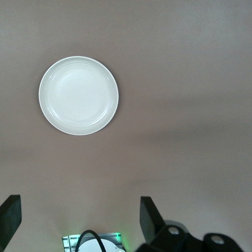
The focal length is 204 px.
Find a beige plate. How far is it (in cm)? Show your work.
Position in the image: (78, 95)
Endpoints: (38, 95), (119, 95)
Span in pixels = 119 - 38 = 81 px
Physical span ≈ 20.1 cm
Distance from the camera = focal length × physical span / span in pixels = 204 × 20.1 / 81 = 50.6 cm
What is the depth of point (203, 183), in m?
0.615
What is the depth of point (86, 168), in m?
0.597
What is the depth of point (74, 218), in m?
0.656
